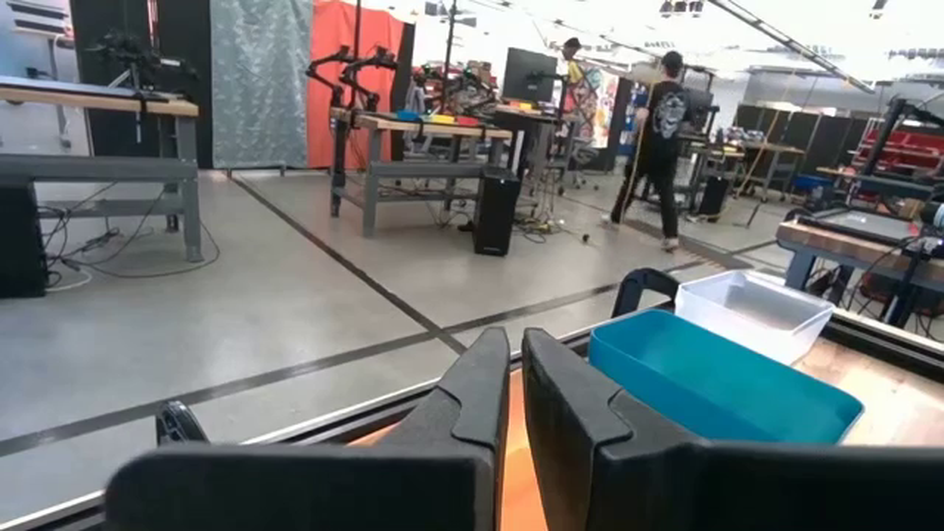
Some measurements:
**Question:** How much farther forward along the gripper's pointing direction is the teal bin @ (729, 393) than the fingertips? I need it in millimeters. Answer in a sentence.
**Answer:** For the fingertips to be even with the teal bin @ (729, 393), the arm must advance 269 mm.

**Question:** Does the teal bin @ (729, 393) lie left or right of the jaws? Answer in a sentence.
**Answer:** Aligning the TCP with the teal bin @ (729, 393) requires a shift to the right.

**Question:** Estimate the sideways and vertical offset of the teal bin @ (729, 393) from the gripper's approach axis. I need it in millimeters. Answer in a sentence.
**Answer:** To line the gripper up with the teal bin @ (729, 393) in its own frame, it should move 218 mm right and 195 mm down.

